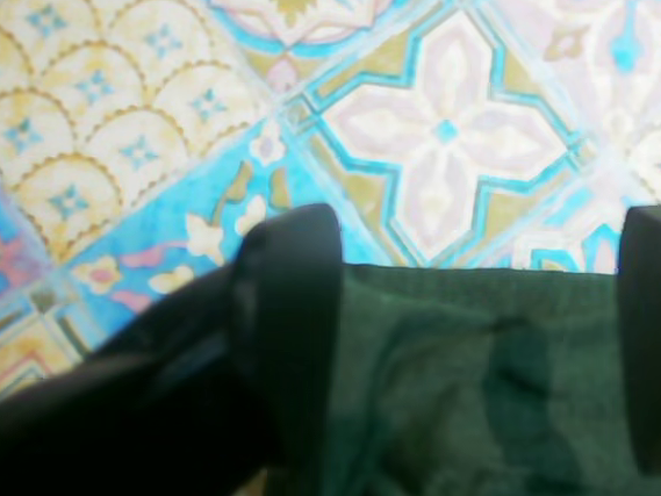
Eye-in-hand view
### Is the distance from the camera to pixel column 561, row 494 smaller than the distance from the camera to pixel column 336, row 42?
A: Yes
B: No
A

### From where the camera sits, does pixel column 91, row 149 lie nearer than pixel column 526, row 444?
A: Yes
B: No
B

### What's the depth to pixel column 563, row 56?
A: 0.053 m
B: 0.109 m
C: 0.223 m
C

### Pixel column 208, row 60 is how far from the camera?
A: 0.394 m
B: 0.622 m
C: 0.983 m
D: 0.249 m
D

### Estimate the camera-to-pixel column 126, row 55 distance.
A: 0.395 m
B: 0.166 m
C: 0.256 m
C

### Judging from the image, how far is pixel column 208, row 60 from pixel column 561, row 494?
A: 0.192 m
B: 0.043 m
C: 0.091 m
A

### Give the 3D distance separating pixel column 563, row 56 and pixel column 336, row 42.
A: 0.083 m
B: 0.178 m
A

